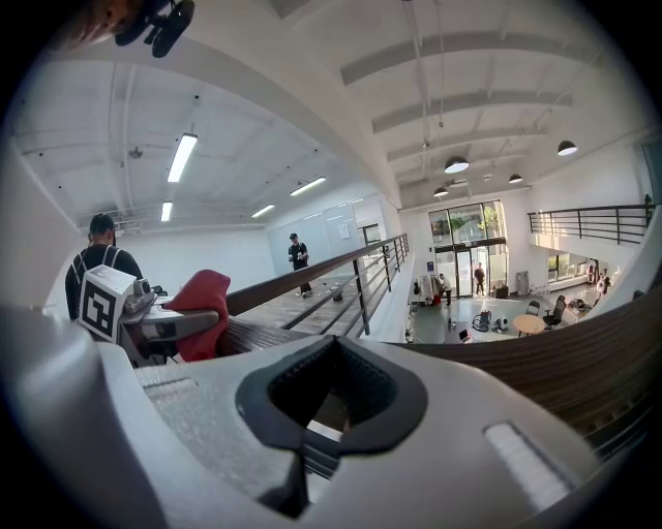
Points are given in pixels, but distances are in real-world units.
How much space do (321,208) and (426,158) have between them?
393.3 cm

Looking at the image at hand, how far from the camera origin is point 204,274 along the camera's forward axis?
19.3 cm

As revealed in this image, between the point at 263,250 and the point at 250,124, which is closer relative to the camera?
the point at 250,124

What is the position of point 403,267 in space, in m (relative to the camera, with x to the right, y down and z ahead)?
(1.879, 0.184, 4.154)

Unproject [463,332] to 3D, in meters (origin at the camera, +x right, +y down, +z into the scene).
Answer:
(3.444, 1.945, 3.312)

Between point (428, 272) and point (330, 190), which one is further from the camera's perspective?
point (428, 272)

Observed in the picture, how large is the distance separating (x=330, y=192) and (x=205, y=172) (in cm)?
366.3

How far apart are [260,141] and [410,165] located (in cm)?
477.8

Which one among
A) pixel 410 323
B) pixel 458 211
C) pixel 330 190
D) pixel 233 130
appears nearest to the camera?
pixel 233 130

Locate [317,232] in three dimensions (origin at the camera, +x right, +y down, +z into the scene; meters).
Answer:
(-0.668, -0.947, 5.276)

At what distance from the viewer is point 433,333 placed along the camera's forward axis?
4.516 meters

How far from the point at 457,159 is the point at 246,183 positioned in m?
5.395

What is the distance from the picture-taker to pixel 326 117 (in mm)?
1044

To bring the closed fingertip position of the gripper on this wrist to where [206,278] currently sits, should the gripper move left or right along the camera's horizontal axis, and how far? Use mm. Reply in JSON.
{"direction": "left", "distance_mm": 187}

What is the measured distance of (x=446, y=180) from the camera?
5203 millimetres

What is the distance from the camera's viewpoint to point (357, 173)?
6.991ft

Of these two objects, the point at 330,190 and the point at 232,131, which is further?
the point at 330,190

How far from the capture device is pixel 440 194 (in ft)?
14.715

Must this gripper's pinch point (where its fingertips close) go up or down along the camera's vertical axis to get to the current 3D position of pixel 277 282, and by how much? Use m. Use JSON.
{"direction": "down", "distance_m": 0.043}

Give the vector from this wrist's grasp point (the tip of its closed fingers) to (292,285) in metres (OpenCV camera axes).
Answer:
(-0.204, 0.067, 0.616)

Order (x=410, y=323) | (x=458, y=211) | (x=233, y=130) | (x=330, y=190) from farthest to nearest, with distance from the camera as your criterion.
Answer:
1. (x=458, y=211)
2. (x=330, y=190)
3. (x=410, y=323)
4. (x=233, y=130)

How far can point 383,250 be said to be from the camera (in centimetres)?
243.9

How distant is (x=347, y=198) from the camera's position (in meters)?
4.709

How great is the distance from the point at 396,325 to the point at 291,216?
5.316 meters

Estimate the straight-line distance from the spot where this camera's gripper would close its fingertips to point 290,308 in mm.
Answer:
3389

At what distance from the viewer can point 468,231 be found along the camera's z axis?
18.296 feet

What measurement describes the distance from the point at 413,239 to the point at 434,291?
8.390 ft
